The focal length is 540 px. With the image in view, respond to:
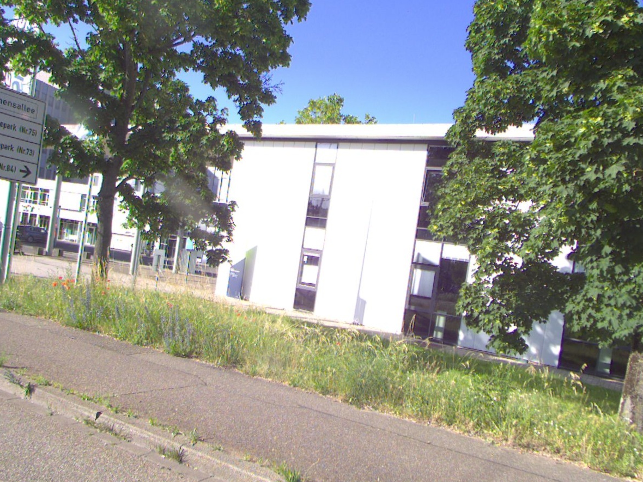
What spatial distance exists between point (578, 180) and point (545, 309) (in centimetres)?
428

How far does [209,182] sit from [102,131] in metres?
3.54

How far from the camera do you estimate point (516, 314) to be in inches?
349

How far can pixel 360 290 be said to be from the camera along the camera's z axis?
23213 millimetres

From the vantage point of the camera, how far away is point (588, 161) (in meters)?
5.20

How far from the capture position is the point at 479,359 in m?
16.6

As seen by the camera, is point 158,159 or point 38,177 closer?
point 38,177

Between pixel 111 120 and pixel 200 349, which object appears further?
pixel 111 120

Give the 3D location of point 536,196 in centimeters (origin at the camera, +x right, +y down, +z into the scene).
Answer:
(372, -74, 948)

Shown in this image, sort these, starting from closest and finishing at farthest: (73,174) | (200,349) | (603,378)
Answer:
(200,349)
(73,174)
(603,378)

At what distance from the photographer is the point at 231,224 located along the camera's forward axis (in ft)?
50.9

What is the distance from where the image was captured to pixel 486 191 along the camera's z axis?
30.8 ft

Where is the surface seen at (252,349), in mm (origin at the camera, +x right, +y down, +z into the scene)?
(-979, 1484, 7495)

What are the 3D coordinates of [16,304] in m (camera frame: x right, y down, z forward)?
(-5.77, 1.16, 9.96)

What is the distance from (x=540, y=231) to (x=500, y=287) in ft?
3.93

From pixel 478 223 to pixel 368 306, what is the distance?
14092 mm

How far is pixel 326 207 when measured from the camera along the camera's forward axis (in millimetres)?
29843

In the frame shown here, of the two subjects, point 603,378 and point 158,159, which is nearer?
point 158,159

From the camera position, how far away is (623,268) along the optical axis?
629cm

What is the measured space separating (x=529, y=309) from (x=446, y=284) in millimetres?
19241

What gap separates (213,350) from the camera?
24.7ft

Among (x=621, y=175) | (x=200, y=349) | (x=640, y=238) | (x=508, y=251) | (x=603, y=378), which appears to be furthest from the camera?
(x=603, y=378)

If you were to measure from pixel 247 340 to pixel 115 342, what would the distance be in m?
2.02
